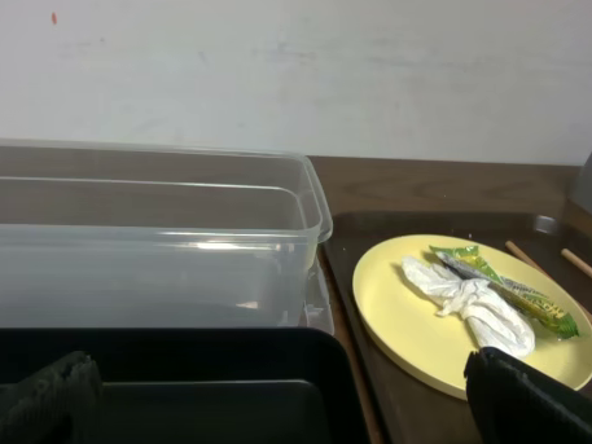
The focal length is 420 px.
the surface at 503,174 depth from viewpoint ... 25 inches.
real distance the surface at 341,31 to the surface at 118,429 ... 20 inches.
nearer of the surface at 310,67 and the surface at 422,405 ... The surface at 422,405.
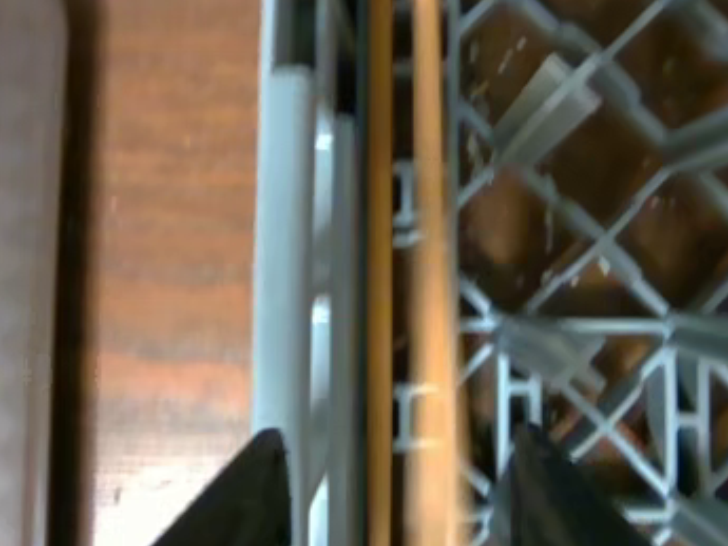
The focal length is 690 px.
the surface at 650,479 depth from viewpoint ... 8 inches.
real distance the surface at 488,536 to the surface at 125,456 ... 5 inches.
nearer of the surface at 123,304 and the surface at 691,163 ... The surface at 691,163.
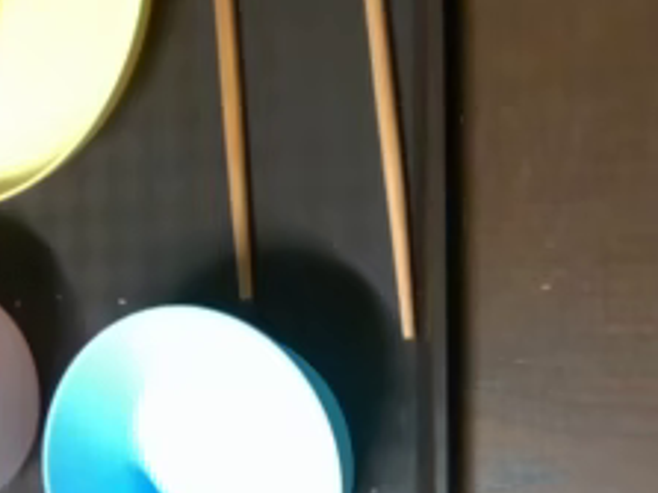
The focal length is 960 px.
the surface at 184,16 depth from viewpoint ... 15 inches.
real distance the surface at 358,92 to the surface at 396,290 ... 3 inches.
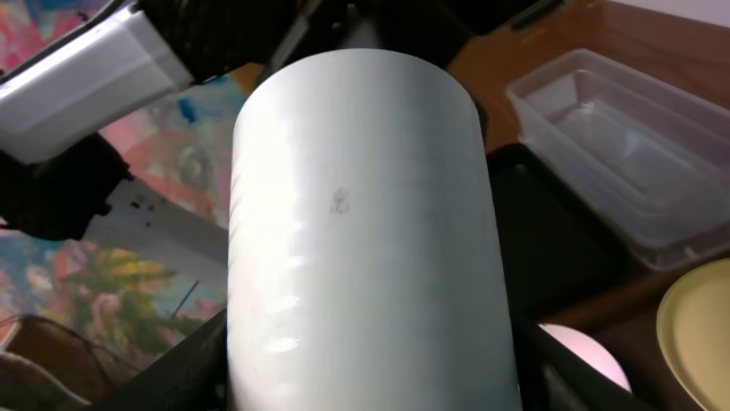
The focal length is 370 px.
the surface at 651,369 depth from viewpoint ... 14 inches.
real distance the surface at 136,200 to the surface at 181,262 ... 3 inches.
